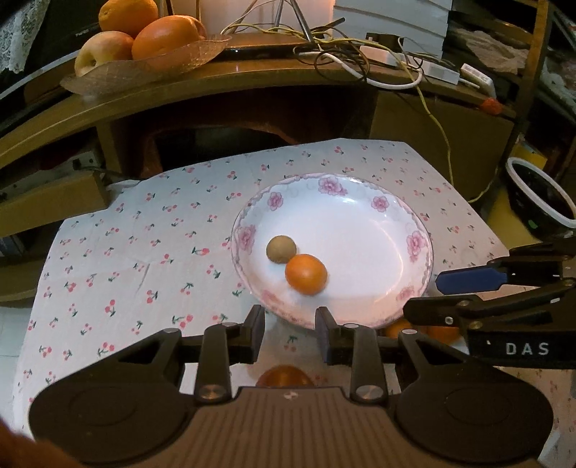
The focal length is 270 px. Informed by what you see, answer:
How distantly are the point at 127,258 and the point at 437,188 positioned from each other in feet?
1.342

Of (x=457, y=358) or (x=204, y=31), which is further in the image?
(x=204, y=31)

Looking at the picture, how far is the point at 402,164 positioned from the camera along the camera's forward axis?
372 mm

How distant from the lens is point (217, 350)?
8.4 centimetres

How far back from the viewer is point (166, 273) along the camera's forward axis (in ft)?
0.785

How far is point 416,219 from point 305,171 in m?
0.164

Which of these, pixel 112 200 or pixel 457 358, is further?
pixel 112 200

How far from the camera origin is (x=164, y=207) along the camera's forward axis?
0.983ft

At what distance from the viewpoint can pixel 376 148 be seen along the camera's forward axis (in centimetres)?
39.3

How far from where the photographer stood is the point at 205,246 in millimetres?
263

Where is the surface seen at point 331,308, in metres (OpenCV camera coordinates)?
(0.034, 0.049, 0.217)

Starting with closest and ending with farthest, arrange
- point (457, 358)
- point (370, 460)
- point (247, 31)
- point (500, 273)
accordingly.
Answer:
point (370, 460) < point (457, 358) < point (500, 273) < point (247, 31)

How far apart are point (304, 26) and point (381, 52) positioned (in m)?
0.181

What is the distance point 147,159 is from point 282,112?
0.754ft

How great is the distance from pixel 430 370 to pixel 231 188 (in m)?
0.304

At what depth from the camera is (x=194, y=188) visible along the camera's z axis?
1.057 ft

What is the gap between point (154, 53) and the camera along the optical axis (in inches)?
8.29

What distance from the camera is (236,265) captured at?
0.691 feet

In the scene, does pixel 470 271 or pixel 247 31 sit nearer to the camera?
pixel 470 271

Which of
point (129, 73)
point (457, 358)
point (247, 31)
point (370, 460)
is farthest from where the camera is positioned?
point (247, 31)

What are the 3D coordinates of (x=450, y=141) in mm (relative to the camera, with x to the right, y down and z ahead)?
(321, -218, 436)

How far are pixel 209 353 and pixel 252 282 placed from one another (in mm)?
126

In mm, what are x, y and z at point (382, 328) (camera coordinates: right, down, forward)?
(70, 60, 189)
